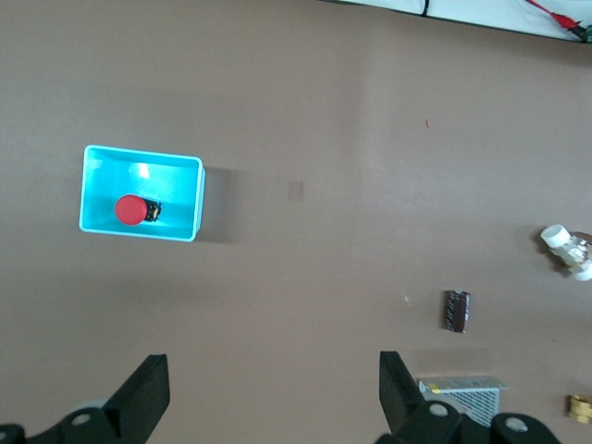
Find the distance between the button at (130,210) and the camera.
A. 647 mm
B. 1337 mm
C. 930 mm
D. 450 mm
D
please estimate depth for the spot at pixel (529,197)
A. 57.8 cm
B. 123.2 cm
A
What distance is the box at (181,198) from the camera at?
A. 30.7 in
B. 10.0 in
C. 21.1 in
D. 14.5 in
C
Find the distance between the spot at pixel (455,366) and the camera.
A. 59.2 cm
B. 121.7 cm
A
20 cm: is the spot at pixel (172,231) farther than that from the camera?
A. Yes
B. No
A
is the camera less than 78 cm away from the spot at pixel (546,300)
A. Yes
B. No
A
